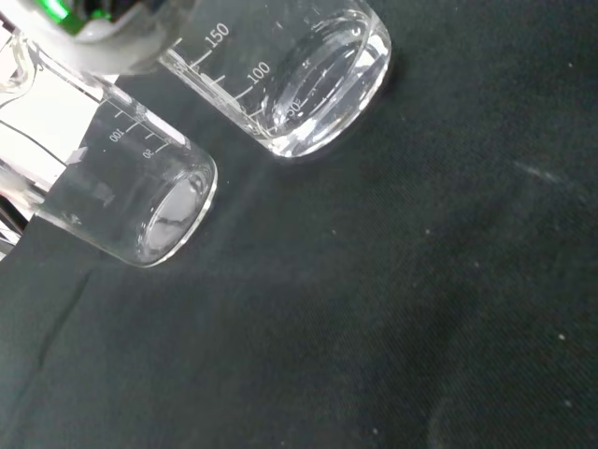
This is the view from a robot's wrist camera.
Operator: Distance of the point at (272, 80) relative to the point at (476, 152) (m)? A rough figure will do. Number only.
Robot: 0.08
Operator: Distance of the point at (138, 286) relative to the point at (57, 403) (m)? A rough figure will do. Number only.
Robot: 0.06
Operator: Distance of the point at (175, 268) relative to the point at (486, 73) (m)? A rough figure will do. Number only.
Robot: 0.14
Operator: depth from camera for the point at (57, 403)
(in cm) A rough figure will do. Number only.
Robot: 25
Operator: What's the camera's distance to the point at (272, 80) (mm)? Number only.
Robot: 192
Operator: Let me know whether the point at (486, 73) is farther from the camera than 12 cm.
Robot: Yes.
